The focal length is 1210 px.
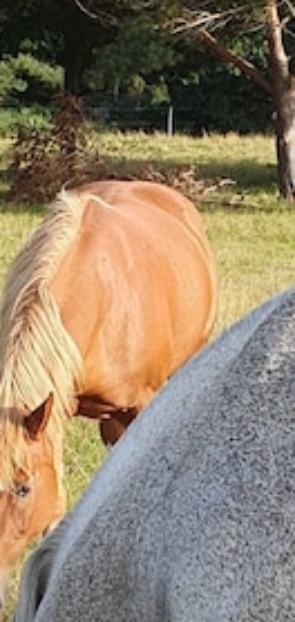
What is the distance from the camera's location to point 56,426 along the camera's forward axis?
169 inches

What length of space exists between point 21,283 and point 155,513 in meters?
2.82

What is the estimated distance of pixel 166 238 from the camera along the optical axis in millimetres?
6120

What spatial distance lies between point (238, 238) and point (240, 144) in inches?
471

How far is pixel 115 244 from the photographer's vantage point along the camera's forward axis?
211 inches

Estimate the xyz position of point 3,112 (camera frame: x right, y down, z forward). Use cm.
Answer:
(-400, -548, 3378)

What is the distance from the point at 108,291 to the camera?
16.7 feet

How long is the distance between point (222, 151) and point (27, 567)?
22755 mm

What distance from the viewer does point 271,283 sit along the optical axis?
10.6 m

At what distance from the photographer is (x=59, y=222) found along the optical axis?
16.5ft

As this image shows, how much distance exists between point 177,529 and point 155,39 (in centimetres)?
1506

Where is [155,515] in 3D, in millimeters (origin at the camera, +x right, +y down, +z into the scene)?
(12, 319, 1881)

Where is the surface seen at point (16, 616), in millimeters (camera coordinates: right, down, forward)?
(-223, 521, 2053)

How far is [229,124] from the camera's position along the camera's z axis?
30.3m

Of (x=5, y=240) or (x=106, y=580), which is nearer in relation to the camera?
(x=106, y=580)

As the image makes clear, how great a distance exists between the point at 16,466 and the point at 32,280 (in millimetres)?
864

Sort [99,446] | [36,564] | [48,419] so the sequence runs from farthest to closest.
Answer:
1. [99,446]
2. [48,419]
3. [36,564]

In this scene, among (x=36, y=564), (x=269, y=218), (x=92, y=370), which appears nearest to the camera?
(x=36, y=564)

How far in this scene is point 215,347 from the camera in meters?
2.10

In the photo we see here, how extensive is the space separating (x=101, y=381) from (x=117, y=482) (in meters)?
3.07

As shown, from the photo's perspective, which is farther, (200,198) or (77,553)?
(200,198)

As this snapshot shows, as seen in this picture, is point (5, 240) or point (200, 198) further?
point (200, 198)

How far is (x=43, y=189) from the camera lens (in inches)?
718
